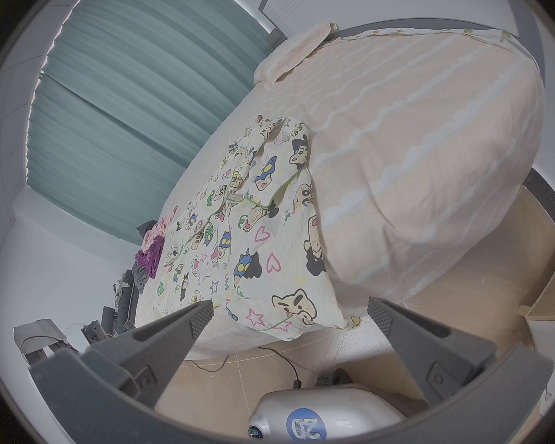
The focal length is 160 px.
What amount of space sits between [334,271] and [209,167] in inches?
27.01

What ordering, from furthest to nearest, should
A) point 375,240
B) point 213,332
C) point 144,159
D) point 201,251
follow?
1. point 144,159
2. point 201,251
3. point 213,332
4. point 375,240

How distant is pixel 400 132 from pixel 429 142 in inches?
1.42

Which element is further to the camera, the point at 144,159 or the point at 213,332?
the point at 144,159

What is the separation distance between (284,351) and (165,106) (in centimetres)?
203.5

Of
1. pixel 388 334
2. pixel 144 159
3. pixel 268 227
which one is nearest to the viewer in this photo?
pixel 388 334

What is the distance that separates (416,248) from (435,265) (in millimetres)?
83

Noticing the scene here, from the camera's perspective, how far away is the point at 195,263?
0.350 meters

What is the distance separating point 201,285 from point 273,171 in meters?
0.251

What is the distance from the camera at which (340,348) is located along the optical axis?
419 mm

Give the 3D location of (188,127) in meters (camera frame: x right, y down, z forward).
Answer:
(-0.900, -0.934, 1.384)

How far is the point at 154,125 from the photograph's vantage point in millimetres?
1257

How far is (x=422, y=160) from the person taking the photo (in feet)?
0.378

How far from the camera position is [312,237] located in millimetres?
167

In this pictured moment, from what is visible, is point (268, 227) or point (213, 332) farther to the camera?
point (213, 332)

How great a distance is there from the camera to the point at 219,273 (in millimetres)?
261

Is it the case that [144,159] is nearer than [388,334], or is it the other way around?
[388,334]

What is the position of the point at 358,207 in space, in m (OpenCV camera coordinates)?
(0.079, -0.014, 0.149)

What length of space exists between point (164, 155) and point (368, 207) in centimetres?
200.3

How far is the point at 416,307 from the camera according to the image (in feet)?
1.098

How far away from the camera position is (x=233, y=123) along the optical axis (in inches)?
30.36

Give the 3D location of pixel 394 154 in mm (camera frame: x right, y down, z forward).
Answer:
(121, -70, 138)

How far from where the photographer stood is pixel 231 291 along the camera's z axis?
220 mm
